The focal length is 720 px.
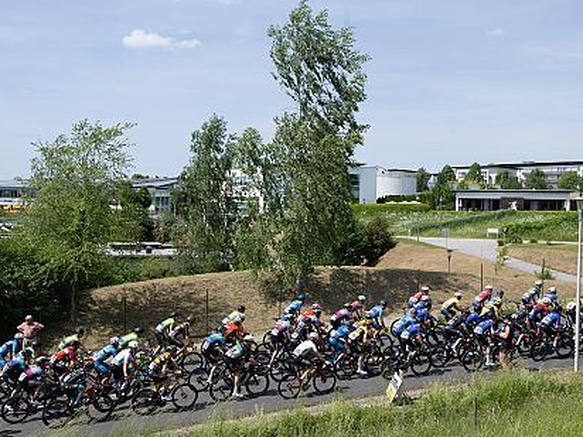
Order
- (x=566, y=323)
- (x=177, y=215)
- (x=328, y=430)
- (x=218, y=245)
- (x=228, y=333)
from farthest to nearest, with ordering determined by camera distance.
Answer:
(x=177, y=215)
(x=218, y=245)
(x=566, y=323)
(x=228, y=333)
(x=328, y=430)

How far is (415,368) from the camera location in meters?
16.8

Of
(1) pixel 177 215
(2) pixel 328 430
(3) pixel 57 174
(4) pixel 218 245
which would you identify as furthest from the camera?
(1) pixel 177 215

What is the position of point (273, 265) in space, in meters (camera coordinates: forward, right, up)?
(26.30, -0.65, -1.70)

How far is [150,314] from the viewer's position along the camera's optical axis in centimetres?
2580

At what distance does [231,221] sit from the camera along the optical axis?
3868cm

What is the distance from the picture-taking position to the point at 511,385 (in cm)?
1342

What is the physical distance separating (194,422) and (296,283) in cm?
1442

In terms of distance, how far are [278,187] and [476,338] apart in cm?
1160

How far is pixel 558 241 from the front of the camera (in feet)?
170

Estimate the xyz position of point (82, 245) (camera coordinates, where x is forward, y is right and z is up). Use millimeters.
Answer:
(24256, -7042, -905)

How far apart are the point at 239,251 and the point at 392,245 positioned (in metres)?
20.1

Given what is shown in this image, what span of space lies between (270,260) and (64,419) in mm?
13650

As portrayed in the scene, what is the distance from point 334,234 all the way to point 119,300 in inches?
330

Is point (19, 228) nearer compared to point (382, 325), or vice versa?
point (382, 325)

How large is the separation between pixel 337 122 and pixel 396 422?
17.2 metres

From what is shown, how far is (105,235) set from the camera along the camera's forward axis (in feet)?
81.4

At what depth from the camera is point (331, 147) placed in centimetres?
2568

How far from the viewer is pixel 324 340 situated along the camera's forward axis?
51.9 feet

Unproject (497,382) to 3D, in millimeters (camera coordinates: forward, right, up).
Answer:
(13469, 3821, -3044)

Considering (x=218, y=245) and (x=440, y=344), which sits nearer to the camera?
(x=440, y=344)

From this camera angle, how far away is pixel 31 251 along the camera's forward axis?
82.3ft

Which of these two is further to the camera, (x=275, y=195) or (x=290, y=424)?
(x=275, y=195)
